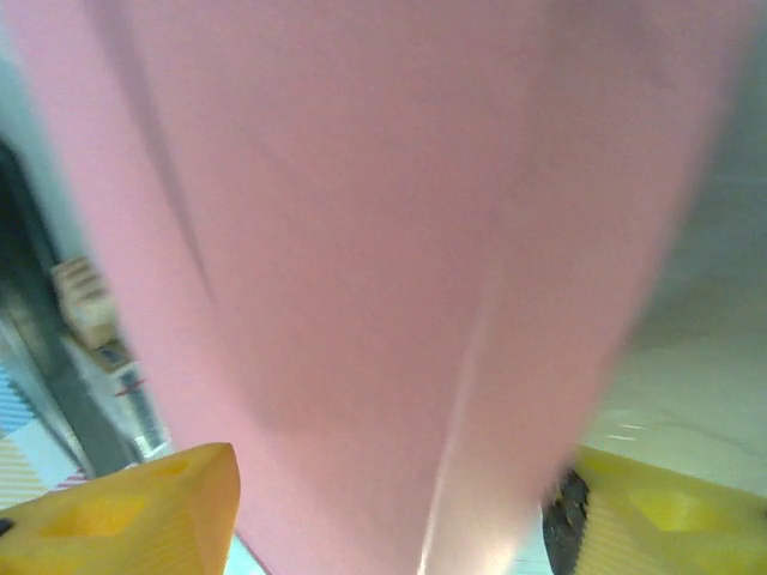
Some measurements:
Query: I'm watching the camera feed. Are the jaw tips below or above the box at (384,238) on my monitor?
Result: The jaw tips appear below the box at (384,238) in the image.
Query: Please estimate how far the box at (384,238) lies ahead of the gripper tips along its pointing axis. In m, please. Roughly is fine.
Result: 0.03 meters or so.
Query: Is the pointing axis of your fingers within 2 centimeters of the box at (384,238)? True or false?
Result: False.
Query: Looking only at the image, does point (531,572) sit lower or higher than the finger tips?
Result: In the image, point (531,572) appears lower than the finger tips.
